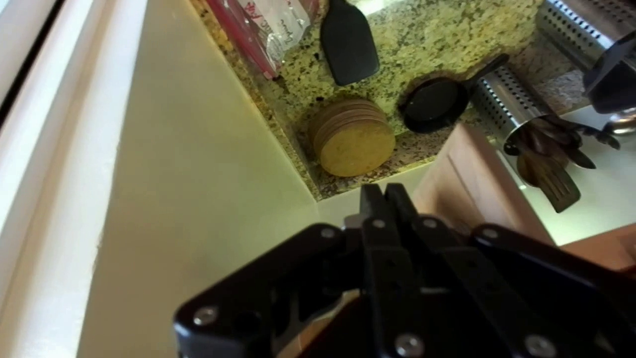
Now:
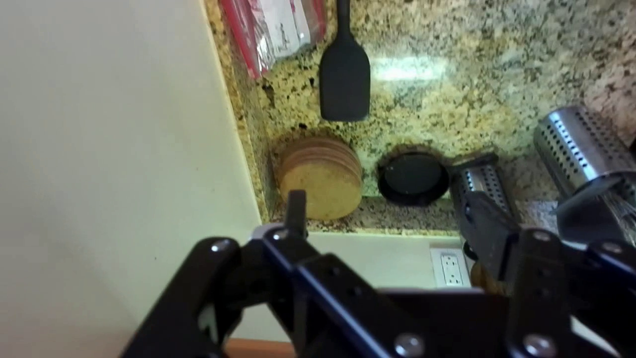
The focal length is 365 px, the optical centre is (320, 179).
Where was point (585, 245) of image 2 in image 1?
[621, 112]
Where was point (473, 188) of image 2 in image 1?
[493, 92]
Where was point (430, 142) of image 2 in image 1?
[441, 66]
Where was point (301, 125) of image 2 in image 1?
[318, 99]
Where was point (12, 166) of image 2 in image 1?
[196, 258]
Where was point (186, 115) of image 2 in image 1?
[243, 142]
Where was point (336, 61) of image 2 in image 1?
[334, 29]
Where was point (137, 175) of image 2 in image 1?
[245, 214]
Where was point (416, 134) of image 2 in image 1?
[425, 64]
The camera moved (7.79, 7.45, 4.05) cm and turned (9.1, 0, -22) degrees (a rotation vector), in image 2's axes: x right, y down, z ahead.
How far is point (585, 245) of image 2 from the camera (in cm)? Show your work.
Same point in image 1: (621, 112)
Lens distortion: small
Corrected for the turn = (621, 112) rotated by (-9.1, 0, 22) degrees = (616, 287)
Shift in y = 287 - 245 = 42 px
Pixels from centre = 287 - 179 = 108 px
Depth = (focal length * move down - pixels from centre * move ahead) / shift = (365 * 7.45 - 108 * 4.05) / 42 = (2719.25 - 437.4) / 42 = 2281.85 / 42 = 54.3 cm
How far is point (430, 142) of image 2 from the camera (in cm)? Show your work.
Same point in image 1: (441, 66)
Lens distortion: small
Corrected for the turn = (441, 66) rotated by (-9.1, 0, 22) degrees = (460, 177)
Shift in y = 177 - 142 = 35 px
Pixels from centre = 177 - 179 = -2 px
Depth = (focal length * move down - pixels from centre * move ahead) / shift = (365 * 7.45 - (-2) * 4.05) / 35 = (2719.25 - (-8.1)) / 35 = 2727.35 / 35 = 77.9 cm
